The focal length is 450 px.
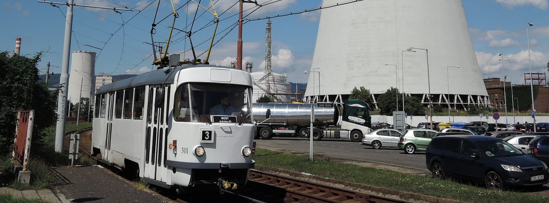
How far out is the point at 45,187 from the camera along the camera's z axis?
36.0ft

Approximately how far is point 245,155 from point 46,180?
568 centimetres

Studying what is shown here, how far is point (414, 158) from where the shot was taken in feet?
77.0

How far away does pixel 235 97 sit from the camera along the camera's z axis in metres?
9.68

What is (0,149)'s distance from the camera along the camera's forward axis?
48.7 feet

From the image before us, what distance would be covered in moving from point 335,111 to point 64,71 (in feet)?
86.9

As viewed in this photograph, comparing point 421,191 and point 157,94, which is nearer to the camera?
point 157,94

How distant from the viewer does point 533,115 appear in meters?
37.5

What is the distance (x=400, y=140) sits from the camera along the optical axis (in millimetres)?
26717

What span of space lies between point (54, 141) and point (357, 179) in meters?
25.6

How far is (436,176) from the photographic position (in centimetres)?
1448

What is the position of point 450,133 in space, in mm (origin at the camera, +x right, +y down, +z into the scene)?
(11395, 2071, 29327)

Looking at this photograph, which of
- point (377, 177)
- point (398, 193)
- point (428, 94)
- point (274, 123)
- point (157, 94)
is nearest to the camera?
point (157, 94)

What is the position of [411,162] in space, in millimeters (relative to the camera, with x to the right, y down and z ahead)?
(6404, 2829, 21173)

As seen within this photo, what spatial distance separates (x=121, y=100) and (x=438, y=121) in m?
61.0

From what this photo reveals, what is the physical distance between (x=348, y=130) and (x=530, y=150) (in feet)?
74.8

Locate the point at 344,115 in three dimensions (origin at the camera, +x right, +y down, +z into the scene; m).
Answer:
(6.42, 1.32, 41.28)

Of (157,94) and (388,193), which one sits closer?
(157,94)

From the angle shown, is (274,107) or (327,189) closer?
(327,189)

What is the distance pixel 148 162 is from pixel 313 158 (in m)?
10.1

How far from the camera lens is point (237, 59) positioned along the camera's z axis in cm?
1912

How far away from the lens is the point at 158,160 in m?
9.78

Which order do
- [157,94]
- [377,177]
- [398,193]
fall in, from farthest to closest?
[377,177] > [398,193] > [157,94]
